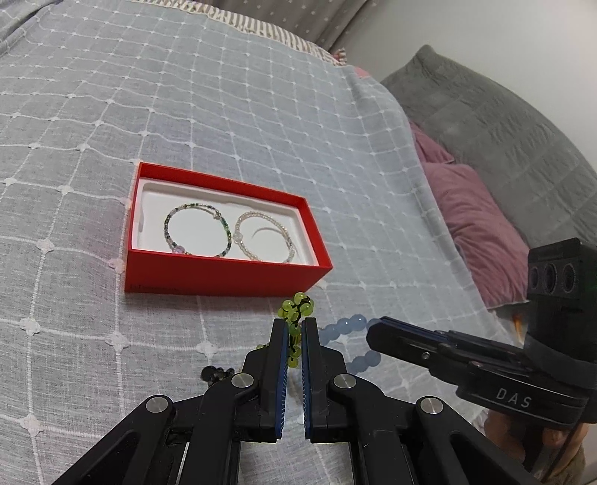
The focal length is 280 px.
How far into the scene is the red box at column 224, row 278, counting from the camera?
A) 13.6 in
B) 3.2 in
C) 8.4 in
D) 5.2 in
C)
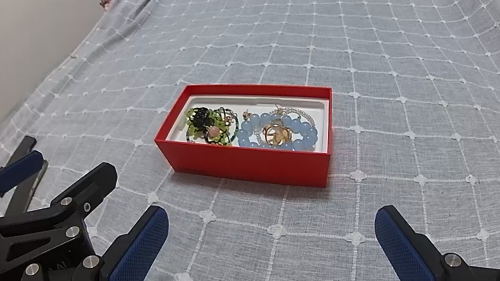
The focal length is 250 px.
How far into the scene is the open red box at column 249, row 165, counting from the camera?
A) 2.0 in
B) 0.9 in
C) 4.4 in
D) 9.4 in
D)
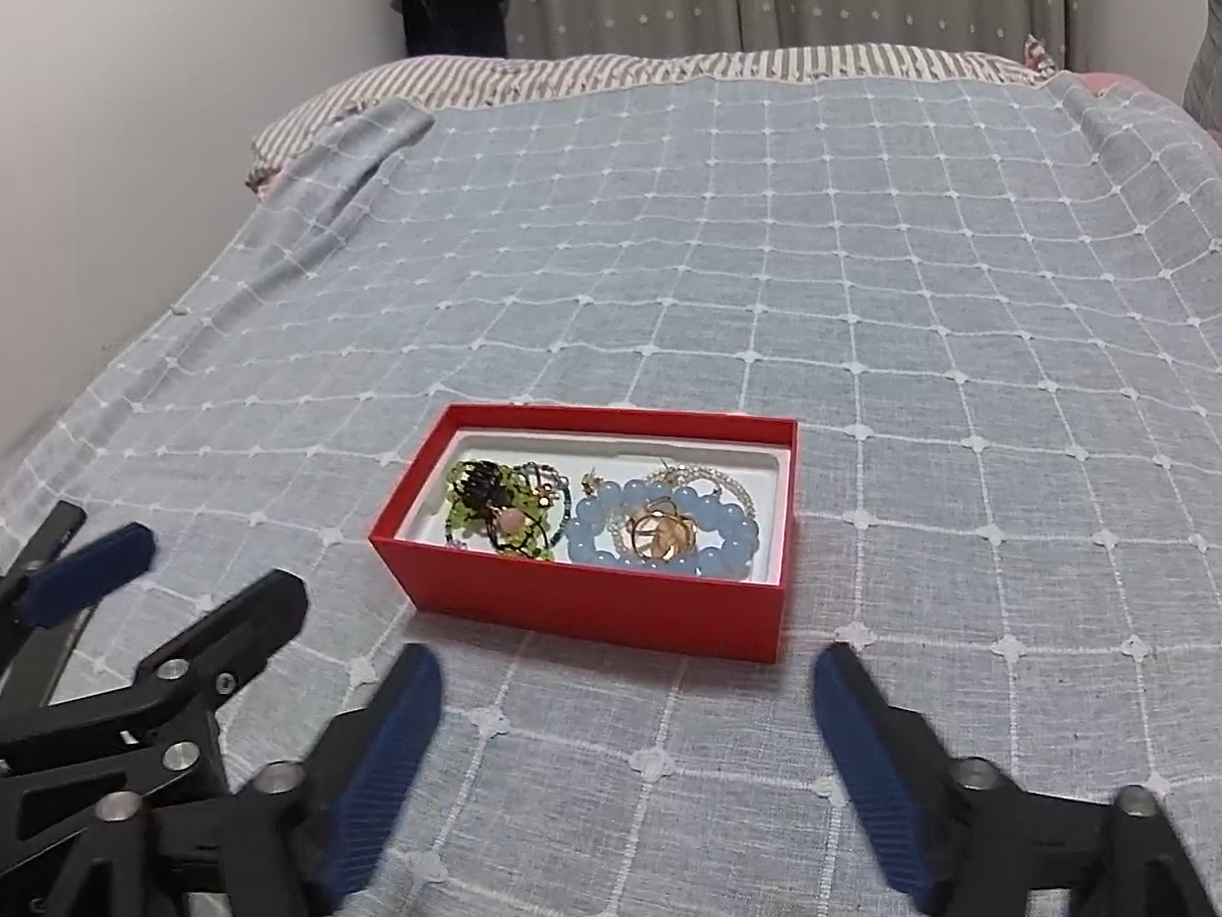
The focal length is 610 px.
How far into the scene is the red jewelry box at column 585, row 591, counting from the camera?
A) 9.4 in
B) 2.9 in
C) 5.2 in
A)
